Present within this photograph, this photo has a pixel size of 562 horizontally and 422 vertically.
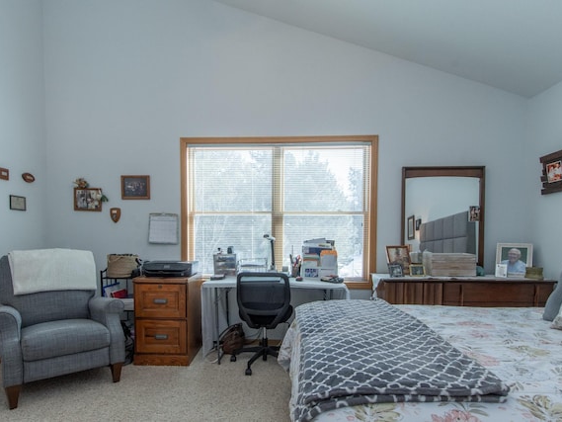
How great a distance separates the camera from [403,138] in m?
3.25

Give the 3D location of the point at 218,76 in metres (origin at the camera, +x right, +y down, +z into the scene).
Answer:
(-0.68, -1.45, 3.24)

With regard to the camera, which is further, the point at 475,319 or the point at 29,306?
the point at 29,306

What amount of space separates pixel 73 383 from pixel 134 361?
49cm

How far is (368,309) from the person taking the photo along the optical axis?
199cm

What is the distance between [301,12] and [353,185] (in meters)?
1.78

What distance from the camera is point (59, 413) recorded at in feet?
6.52

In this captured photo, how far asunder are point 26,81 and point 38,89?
0.15 metres

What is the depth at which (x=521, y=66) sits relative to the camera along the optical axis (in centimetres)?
277

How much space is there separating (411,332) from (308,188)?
1979 mm

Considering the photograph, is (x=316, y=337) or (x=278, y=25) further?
(x=278, y=25)

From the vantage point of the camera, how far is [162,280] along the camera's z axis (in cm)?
275

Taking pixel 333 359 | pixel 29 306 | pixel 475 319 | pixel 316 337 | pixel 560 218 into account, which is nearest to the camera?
pixel 333 359

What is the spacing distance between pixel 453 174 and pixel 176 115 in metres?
2.98

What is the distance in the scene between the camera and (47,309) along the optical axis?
245cm

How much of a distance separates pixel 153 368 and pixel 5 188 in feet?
7.22

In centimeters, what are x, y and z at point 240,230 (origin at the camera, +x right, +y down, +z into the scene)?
(-45, 22, 334)

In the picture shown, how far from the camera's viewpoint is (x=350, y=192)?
3329mm

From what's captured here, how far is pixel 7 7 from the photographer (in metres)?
2.80

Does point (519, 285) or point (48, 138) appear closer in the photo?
point (519, 285)

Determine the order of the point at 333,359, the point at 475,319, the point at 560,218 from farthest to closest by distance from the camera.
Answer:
the point at 560,218 → the point at 475,319 → the point at 333,359

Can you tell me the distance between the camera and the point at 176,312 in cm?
274

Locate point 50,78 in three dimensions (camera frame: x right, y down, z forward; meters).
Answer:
(-2.55, -1.46, 3.23)
